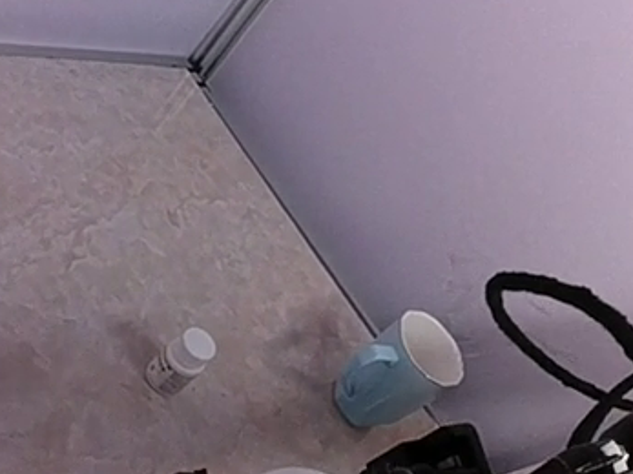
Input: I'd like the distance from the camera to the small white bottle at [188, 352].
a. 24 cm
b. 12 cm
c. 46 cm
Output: c
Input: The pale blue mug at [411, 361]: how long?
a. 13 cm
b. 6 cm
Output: a
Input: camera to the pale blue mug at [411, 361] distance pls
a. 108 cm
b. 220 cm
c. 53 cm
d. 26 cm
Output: c
